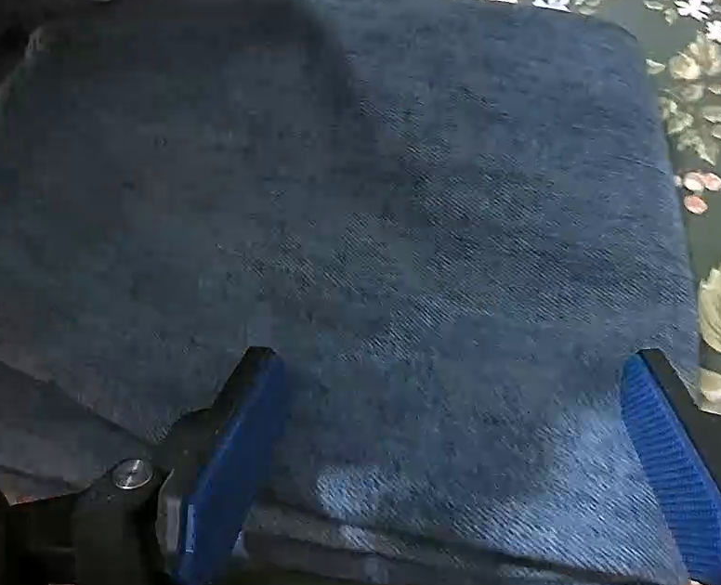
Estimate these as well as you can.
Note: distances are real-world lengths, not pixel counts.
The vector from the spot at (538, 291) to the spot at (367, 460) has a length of 0.05 m.
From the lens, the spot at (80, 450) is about 0.12 m away.
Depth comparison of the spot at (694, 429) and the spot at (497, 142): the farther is the spot at (497, 142).
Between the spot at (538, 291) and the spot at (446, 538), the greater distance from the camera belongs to the spot at (538, 291).
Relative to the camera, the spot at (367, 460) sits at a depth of 0.11 m.
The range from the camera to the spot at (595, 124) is 0.14 m.
